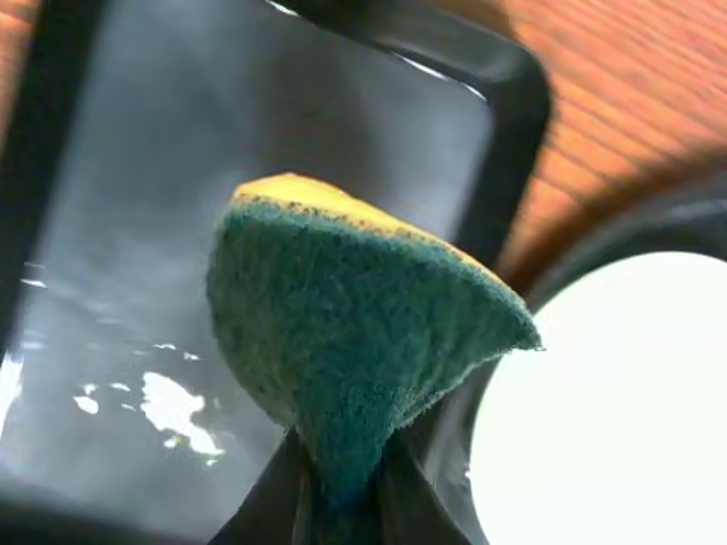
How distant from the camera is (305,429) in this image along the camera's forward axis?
0.077 metres

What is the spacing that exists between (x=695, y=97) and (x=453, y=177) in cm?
13.3

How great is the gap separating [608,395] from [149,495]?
0.768ft

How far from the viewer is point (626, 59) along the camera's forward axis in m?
0.241

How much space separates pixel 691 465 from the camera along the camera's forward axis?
0.278 m

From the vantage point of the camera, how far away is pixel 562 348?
0.250 metres

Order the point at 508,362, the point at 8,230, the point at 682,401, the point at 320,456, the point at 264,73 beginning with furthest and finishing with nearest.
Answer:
the point at 682,401 > the point at 508,362 > the point at 264,73 > the point at 8,230 > the point at 320,456

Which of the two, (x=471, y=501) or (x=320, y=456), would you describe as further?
(x=471, y=501)

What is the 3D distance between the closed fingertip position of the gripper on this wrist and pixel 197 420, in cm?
15.0

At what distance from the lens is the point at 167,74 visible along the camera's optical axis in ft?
0.655

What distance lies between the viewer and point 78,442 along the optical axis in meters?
0.213

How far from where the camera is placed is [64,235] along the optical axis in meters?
0.200

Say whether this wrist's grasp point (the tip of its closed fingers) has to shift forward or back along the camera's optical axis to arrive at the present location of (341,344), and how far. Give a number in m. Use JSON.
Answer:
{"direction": "back", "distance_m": 0.024}

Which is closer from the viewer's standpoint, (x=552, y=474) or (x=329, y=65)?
(x=329, y=65)

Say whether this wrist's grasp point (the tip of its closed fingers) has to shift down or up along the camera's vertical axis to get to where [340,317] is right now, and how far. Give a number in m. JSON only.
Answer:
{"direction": "up", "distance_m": 0.028}

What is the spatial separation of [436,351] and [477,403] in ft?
0.595

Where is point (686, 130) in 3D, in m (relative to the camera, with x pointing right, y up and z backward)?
(0.162, 0.071, -0.253)

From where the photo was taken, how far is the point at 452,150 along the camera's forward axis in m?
0.228

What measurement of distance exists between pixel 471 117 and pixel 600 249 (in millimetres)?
89

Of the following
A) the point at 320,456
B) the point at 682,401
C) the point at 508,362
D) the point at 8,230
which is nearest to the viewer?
the point at 320,456

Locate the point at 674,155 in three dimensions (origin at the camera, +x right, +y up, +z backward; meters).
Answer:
(0.157, 0.059, -0.253)

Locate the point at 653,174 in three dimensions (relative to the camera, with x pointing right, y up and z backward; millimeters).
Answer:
(146, 49, -252)

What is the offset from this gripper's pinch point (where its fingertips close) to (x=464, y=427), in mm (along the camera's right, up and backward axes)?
(55, -43, -151)

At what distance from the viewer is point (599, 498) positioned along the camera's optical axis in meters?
0.269

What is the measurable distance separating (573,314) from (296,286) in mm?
210

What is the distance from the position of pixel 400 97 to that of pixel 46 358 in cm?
19.3

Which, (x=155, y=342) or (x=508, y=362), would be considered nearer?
(x=155, y=342)
